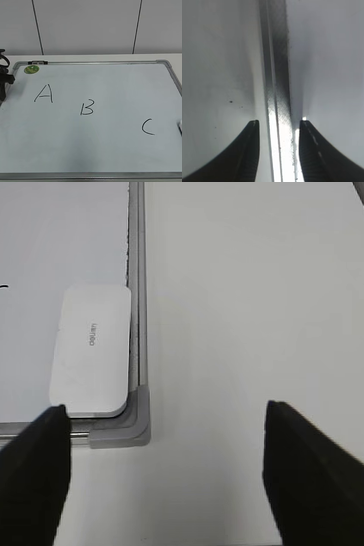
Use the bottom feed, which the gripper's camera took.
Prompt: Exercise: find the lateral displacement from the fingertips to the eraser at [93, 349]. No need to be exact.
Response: Roughly 6 centimeters left for the eraser at [93, 349].

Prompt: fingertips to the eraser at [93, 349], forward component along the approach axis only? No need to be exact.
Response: Looks like 22 centimeters.

